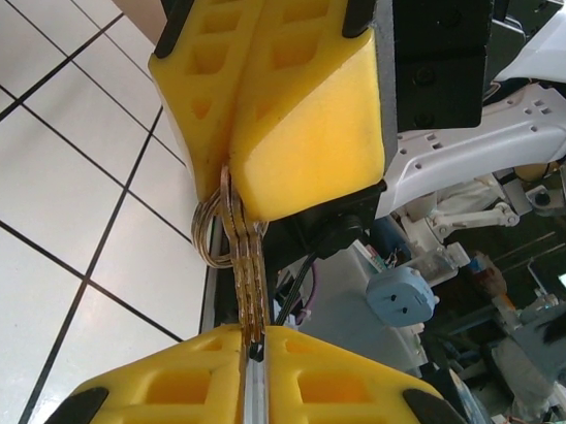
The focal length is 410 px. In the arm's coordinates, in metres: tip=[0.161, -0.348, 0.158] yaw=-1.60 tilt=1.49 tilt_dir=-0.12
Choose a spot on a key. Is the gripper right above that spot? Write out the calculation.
Key: at (249, 282)
Spot straight below the gripper: below the image
Gap right in the image ≈ -0.012 m
Gap up in the image ≈ 0.005 m
Image right, in the arm's axes = (cos(yaw), sin(yaw)) = (cos(-1.60), sin(-1.60)) = (-0.029, -1.000)
Image up, in the arm's axes = (-sin(yaw), cos(yaw)) = (1.000, -0.029)
Move = gap right × image right + gap up × image up = -0.012 × (-0.029, -1.000) + 0.005 × (1.000, -0.029) = (0.005, 0.012) m
Target = tip + move = (0.161, -0.348) + (0.005, 0.012) = (0.166, -0.336) m
Distance to move = √(0.005² + 0.012²) = 0.013 m
Lined up (within 0.02 m)? 0.013 < 0.02, so yes
